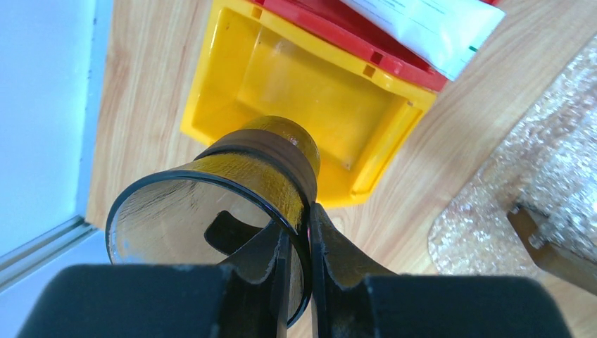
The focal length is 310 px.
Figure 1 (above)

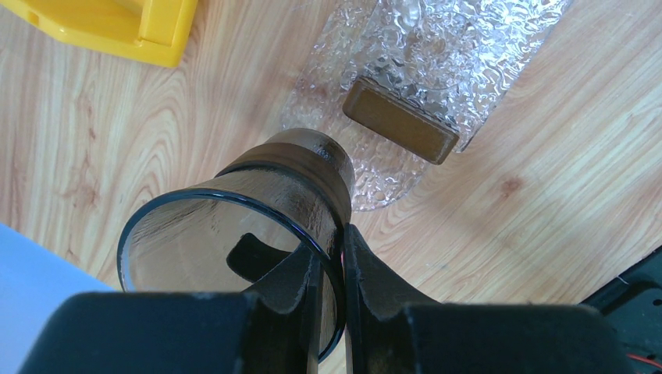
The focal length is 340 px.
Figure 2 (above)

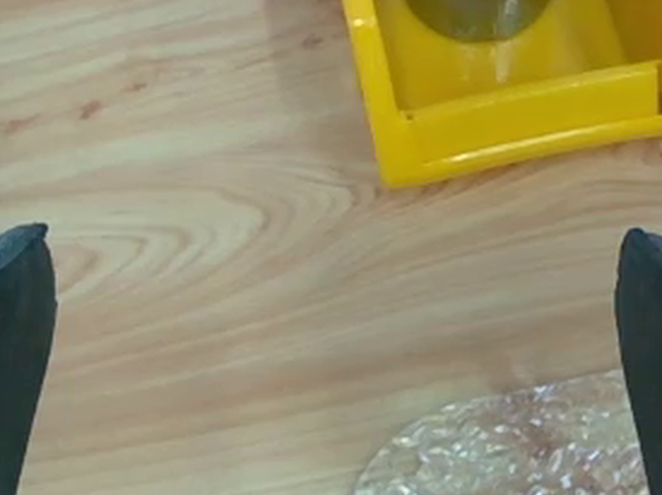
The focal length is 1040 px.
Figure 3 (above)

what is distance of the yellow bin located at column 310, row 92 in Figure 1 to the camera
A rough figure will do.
approximately 30 cm
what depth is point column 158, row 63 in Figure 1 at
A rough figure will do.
approximately 33 cm
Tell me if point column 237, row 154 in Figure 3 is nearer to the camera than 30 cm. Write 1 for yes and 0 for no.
0
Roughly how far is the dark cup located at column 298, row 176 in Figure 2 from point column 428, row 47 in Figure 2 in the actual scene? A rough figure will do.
approximately 15 cm
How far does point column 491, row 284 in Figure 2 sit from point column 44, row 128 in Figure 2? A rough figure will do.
approximately 43 cm
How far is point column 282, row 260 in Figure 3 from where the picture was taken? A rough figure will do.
approximately 40 cm
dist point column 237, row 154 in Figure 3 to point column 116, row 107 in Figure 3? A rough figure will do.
approximately 6 cm
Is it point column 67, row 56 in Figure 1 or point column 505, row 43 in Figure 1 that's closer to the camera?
point column 505, row 43 in Figure 1
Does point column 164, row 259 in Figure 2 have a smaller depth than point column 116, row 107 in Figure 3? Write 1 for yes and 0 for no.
1
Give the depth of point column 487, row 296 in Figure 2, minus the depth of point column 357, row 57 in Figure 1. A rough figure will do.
9 cm
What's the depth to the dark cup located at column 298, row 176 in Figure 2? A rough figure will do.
approximately 14 cm
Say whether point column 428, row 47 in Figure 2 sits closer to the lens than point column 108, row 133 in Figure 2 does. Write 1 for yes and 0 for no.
1
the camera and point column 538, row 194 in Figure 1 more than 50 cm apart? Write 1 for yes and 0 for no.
0
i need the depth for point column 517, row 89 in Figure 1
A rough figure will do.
approximately 25 cm
